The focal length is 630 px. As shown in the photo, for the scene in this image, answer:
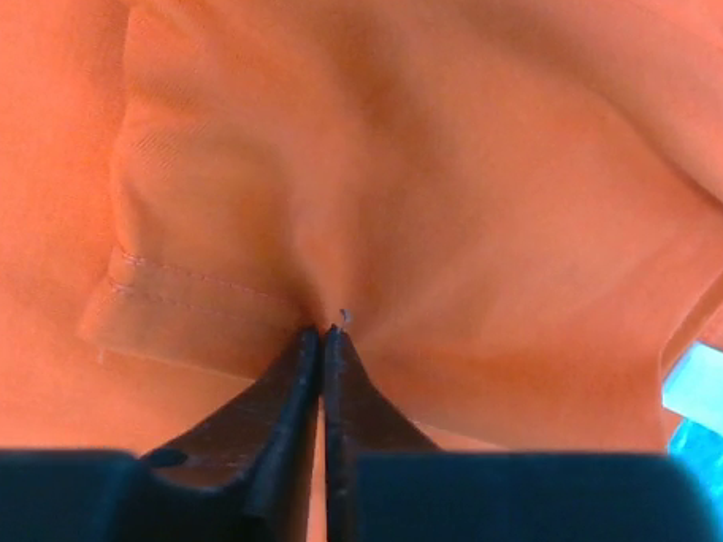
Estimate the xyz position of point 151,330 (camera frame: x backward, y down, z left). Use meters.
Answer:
(-0.130, 0.013, 0.044)

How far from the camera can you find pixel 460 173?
14.4cm

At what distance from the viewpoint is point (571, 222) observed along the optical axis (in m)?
0.162

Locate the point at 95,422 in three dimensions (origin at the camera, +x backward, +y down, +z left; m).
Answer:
(-0.141, 0.035, 0.061)

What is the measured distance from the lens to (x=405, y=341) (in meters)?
0.160

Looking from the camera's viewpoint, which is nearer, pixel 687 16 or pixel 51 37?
pixel 51 37

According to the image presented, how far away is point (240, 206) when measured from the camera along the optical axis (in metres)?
0.126

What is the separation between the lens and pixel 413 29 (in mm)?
124

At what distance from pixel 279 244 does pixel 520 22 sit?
2.70 inches

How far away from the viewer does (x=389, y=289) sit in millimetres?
150

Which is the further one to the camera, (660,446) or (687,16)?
(660,446)

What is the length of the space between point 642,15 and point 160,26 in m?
0.103

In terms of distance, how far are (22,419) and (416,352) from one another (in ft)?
0.309

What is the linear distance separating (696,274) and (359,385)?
0.432 feet

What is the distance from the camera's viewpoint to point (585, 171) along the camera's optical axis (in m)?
0.157

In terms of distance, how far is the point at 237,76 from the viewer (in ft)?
0.371

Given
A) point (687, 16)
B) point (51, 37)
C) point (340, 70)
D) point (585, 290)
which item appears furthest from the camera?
point (585, 290)

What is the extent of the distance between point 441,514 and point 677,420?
9.51 inches

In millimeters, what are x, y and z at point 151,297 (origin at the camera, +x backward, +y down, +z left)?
(-127, 5, 43)

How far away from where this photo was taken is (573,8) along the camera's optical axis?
0.429ft

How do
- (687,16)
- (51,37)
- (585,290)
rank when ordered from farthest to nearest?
(585,290) → (687,16) → (51,37)

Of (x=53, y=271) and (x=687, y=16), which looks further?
(x=687, y=16)

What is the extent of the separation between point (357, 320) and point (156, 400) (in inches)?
2.00
